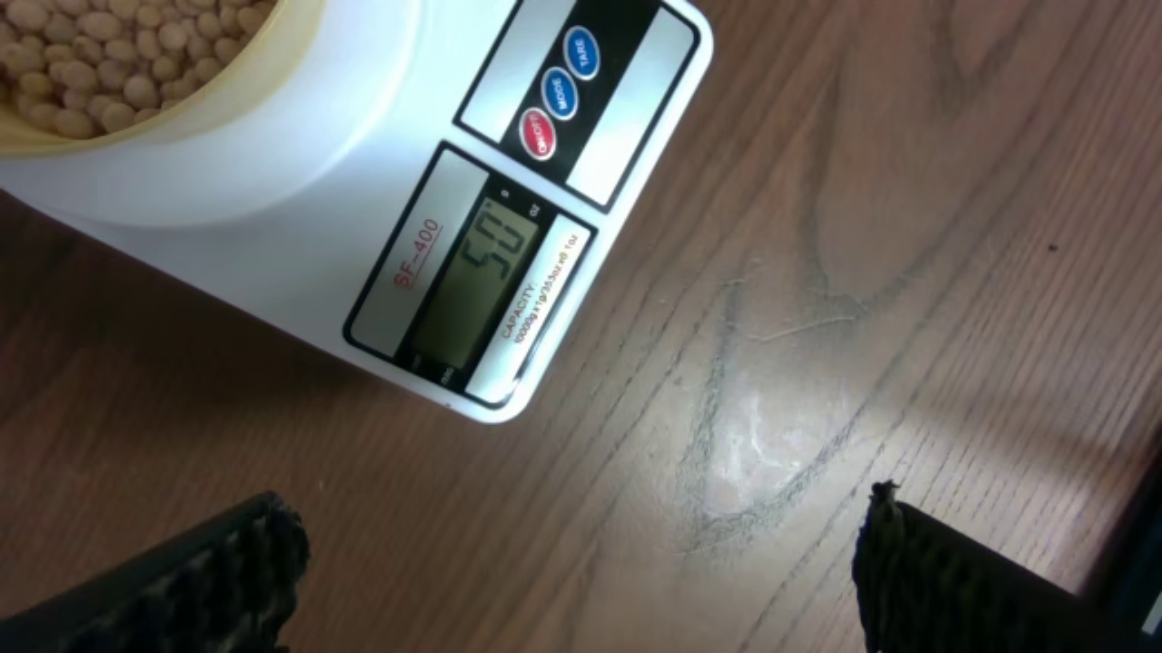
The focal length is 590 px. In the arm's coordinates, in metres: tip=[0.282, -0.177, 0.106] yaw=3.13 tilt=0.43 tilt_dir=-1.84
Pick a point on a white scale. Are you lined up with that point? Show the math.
White scale: pixel (422, 263)
Going straight down, the gripper lands at: (544, 408)
Offset right in the image ≈ -0.039 m
Offset up in the image ≈ 0.050 m
Image right, in the arm's axes = (cos(yaw), sin(yaw)) = (cos(3.13), sin(3.13)) = (-1.000, 0.012)
Image up, in the arm's axes = (-sin(yaw), cos(yaw)) = (-0.012, -1.000)
Move = offset right · image right + offset up · image up = -0.039 · (-1.000, 0.012) + 0.050 · (-0.012, -1.000) = (0.038, -0.050) m
Goal = tip + move = (0.282, -0.177) + (0.038, -0.050) = (0.320, -0.227) m
Length of the move = √(0.038² + (-0.050)²) = 0.063 m
Lined up (within 0.02 m)? 0.063 ≥ 0.02, so no
